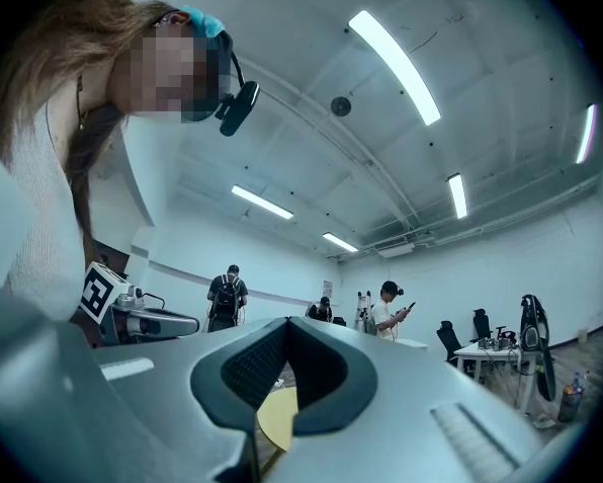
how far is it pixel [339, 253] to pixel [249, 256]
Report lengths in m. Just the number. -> 2.68
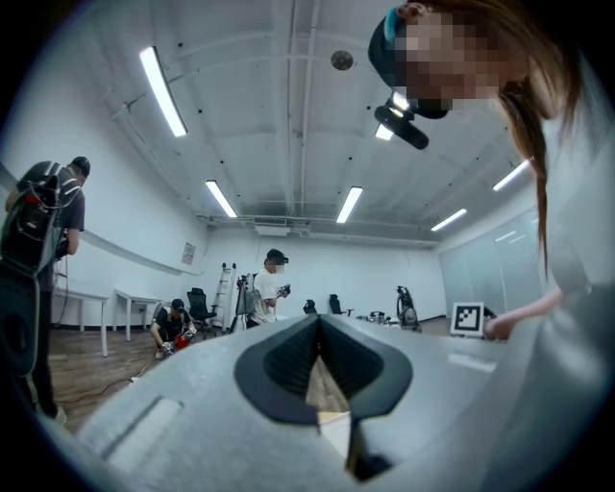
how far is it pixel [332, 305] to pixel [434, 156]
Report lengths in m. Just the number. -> 4.09
